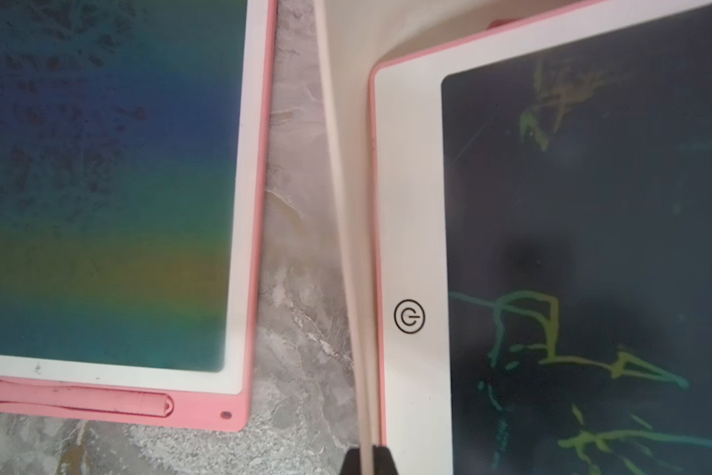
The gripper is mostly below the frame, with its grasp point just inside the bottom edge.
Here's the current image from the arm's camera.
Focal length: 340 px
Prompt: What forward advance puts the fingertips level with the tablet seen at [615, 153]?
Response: 4.9 centimeters.

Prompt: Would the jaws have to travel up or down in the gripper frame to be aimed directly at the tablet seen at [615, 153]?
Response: Up.

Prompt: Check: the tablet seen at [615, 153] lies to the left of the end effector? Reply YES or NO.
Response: NO.

